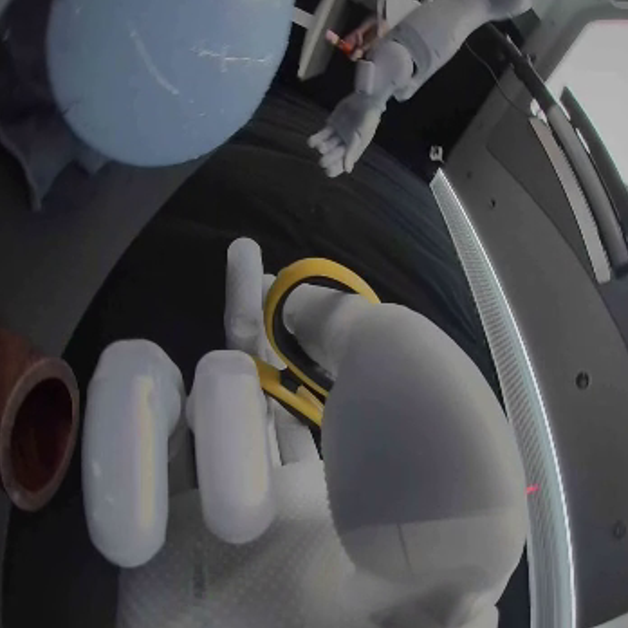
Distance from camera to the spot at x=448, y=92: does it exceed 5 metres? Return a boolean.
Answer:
false
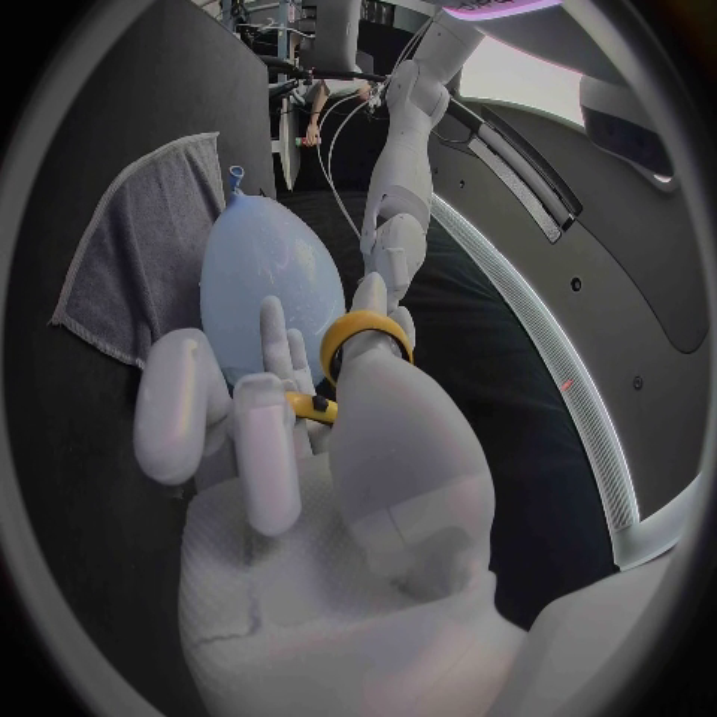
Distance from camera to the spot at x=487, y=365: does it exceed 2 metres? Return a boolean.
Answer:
false
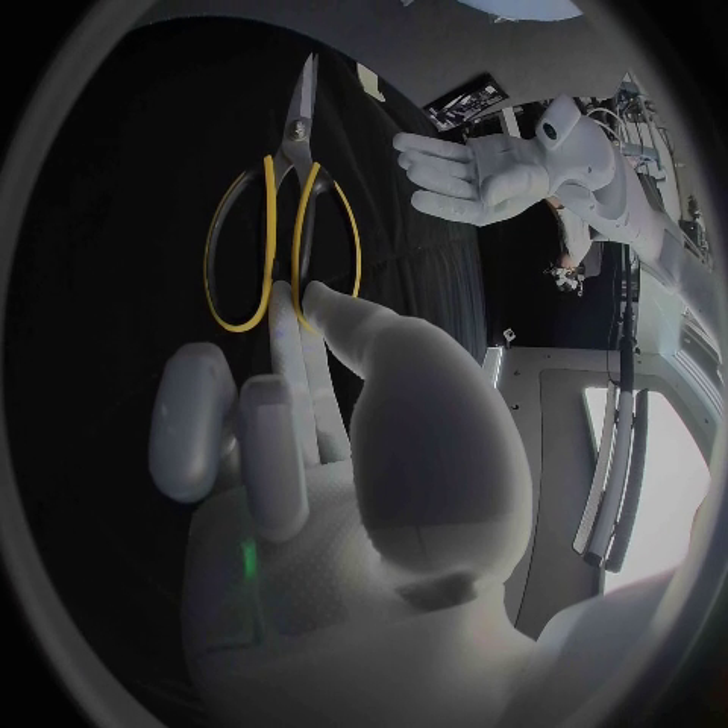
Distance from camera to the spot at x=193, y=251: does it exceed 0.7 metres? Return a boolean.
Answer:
false
